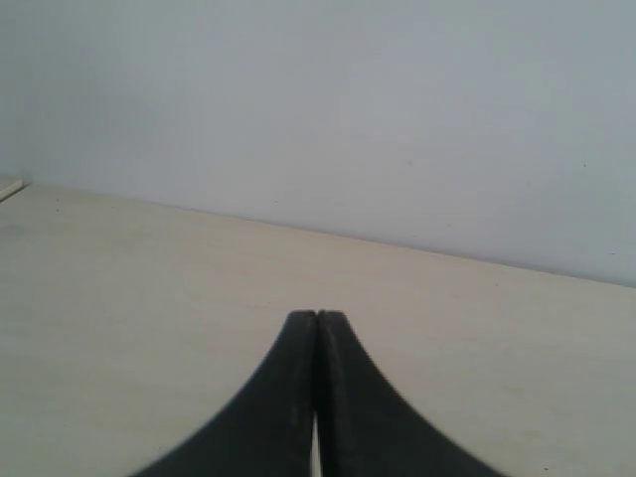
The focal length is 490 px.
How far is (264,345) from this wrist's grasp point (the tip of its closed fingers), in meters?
0.350

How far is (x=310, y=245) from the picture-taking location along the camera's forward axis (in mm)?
661

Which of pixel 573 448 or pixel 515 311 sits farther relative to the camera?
pixel 515 311

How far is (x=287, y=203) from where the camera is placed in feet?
2.279

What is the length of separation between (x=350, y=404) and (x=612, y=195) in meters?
0.731

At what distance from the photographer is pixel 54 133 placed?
656 mm

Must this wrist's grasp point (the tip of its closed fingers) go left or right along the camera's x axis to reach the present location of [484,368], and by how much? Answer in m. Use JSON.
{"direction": "right", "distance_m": 0.164}

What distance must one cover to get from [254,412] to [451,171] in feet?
2.086

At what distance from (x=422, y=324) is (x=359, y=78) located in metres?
0.311

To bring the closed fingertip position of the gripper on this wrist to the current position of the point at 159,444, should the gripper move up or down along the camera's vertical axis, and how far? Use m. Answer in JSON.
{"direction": "down", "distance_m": 0.126}

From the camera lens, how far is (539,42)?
1.965 ft

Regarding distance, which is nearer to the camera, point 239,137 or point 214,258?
point 214,258

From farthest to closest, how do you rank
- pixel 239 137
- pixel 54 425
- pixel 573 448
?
pixel 239 137 > pixel 573 448 > pixel 54 425

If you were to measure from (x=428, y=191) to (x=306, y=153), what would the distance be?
17.9 centimetres

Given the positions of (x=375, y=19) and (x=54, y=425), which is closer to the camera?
(x=54, y=425)

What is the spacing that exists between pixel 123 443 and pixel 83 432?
29 millimetres

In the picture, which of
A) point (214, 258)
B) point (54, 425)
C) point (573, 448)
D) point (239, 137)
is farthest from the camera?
point (239, 137)

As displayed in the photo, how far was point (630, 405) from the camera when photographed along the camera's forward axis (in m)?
0.471

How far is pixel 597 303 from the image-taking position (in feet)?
2.153

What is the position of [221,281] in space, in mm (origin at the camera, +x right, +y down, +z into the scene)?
(-105, 72, 542)

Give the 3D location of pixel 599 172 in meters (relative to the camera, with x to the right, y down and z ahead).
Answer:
(0.384, -0.060, 0.669)

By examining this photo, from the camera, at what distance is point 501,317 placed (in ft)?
1.894

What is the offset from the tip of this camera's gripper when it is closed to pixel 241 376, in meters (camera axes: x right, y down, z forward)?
(-0.064, 0.103, 0.294)

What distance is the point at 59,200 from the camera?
656 millimetres

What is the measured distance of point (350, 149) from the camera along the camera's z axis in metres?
0.660

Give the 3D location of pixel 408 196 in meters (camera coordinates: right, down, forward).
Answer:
(0.131, -0.028, 0.688)

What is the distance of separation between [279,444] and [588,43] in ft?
2.212
